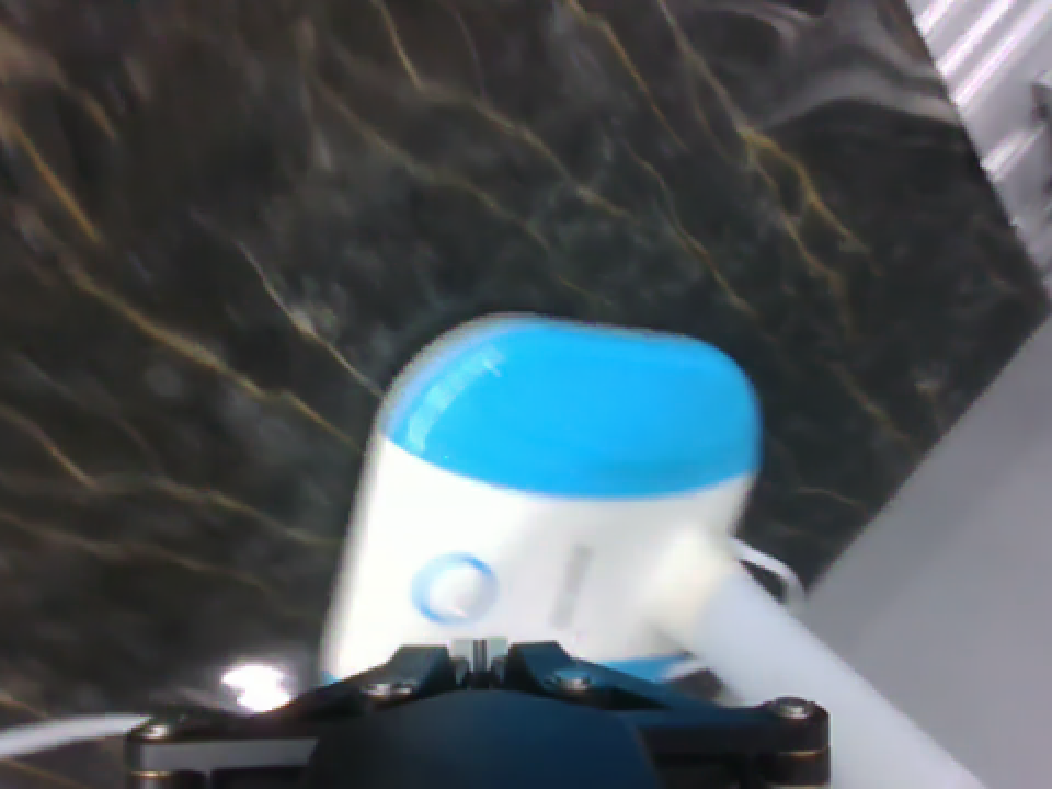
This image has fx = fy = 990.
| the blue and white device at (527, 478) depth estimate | 33 cm |
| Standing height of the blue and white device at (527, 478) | 3 cm |
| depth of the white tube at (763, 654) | 33 cm |
